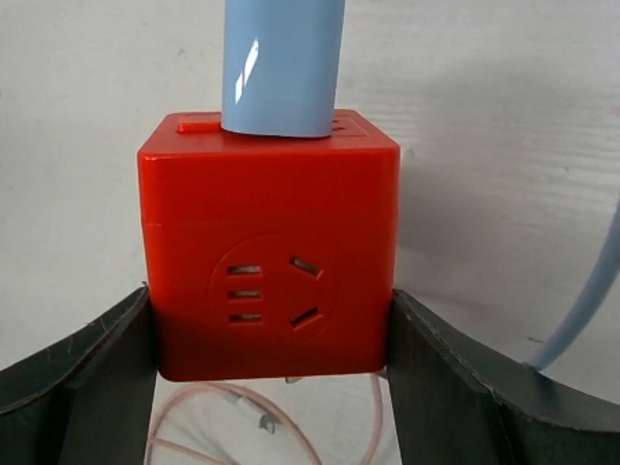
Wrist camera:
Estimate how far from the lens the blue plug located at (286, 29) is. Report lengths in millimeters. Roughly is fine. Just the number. 116
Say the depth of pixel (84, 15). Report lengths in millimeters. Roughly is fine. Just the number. 304
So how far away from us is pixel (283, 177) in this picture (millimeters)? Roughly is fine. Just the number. 118
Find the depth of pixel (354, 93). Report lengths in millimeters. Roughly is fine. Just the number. 225
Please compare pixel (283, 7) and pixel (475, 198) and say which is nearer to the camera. pixel (283, 7)
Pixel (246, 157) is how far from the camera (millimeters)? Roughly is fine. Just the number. 116
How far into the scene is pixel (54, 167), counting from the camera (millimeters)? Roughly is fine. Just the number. 316
